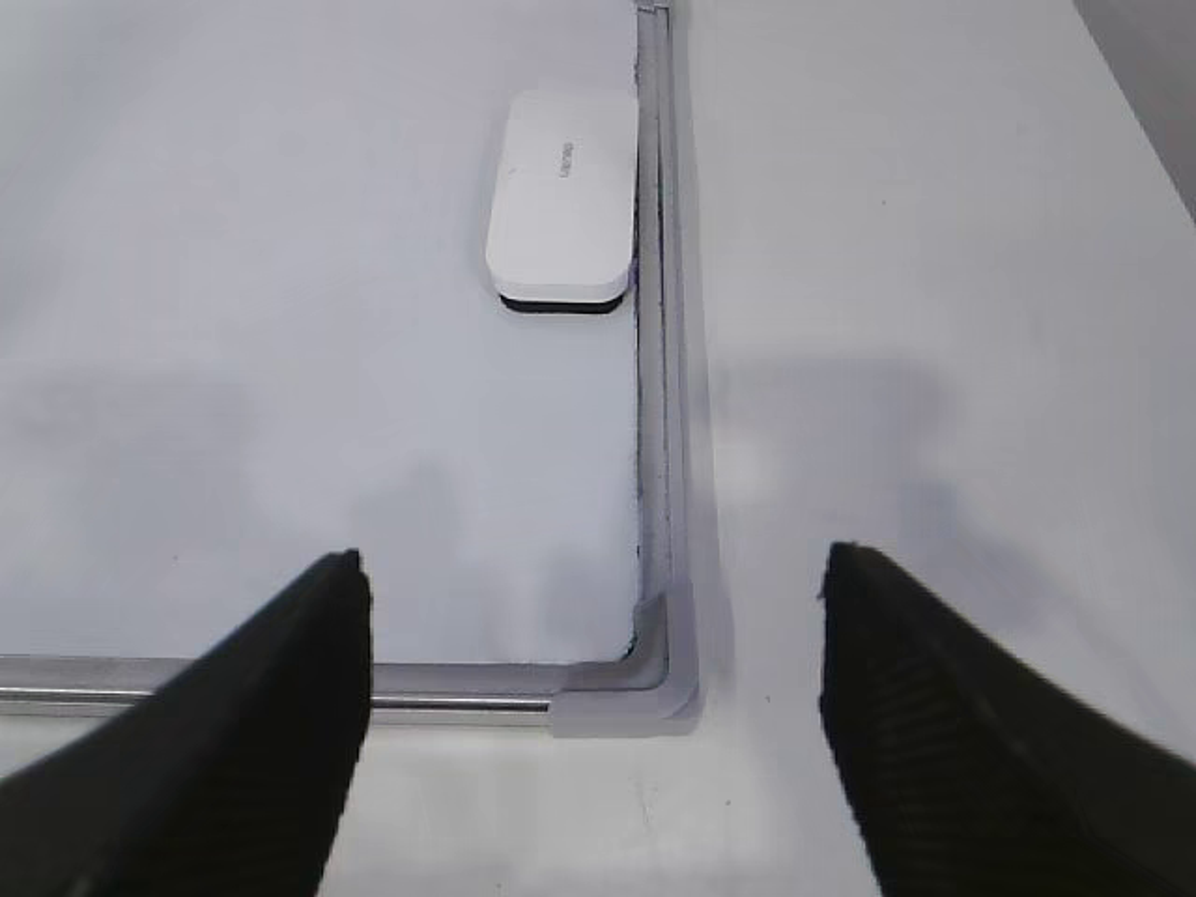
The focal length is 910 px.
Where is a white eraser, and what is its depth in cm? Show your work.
Location: (563, 213)
Endpoints: (494, 197), (634, 203)
Span in the image = √((634 − 494)² + (203 − 197)²) = 140 px
Physical span ≈ 6.1 cm
Depth = focal length × physical span / span in the image = 910 × 6.1 / 140 = 39.6 cm
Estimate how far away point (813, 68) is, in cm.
50.1
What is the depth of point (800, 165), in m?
0.45
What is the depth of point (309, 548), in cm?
32.3
